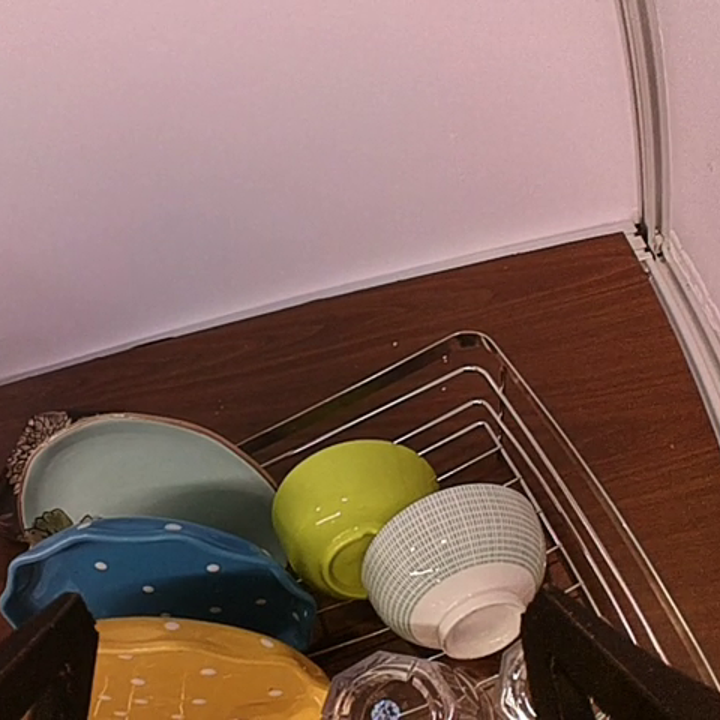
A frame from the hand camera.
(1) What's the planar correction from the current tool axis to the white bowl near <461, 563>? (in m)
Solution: Right 0.076 metres and down 0.098 metres.
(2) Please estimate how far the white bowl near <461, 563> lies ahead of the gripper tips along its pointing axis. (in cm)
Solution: 10.7 centimetres.
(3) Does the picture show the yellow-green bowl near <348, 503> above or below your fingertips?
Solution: Above.
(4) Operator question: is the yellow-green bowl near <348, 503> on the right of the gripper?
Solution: Yes.
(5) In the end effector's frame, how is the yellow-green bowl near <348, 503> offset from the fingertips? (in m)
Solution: Right 0.023 metres, down 0.099 metres and forward 0.159 metres.
